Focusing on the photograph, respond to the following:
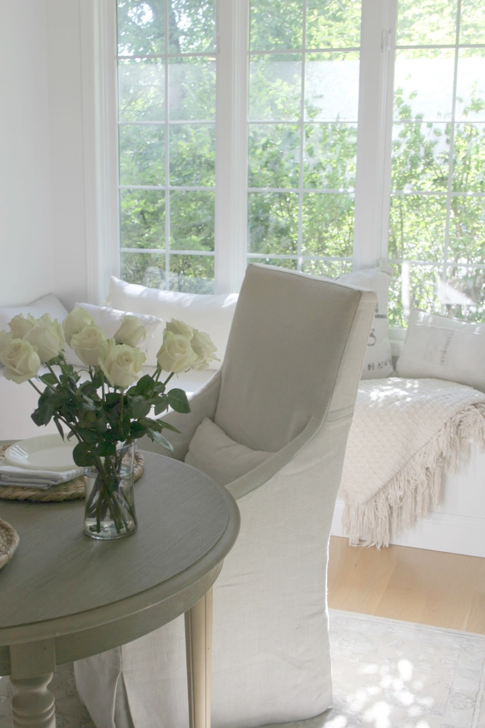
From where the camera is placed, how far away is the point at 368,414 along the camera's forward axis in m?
2.85

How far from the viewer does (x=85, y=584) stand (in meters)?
1.09

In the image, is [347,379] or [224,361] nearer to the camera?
[347,379]

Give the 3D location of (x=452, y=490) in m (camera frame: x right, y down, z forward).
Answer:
(0.78, 0.47, 2.82)

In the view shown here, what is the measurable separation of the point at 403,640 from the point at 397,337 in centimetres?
158

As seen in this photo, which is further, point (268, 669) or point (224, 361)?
point (224, 361)

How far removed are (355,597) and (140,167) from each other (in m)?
2.37

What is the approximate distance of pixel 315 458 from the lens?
171cm

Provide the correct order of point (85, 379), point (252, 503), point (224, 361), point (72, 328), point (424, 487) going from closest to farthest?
1. point (72, 328)
2. point (252, 503)
3. point (224, 361)
4. point (424, 487)
5. point (85, 379)

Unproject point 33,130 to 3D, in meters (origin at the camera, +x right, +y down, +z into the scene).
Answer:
(-1.02, -1.13, 3.69)

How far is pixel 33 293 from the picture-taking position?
379cm

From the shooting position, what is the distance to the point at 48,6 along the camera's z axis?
370cm

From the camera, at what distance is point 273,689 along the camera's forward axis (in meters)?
1.78

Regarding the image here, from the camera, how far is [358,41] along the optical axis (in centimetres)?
335

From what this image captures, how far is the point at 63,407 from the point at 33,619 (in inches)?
12.7

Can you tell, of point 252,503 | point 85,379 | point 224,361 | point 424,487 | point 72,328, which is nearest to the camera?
point 72,328

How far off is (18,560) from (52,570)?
0.07 meters

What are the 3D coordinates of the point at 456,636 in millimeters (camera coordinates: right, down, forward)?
(632, 804, 2248)

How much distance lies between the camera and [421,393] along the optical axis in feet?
9.55

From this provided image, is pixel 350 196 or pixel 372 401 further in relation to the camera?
pixel 350 196

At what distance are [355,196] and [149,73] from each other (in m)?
1.19

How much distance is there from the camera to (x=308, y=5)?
341 centimetres

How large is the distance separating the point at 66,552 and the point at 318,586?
0.79 metres
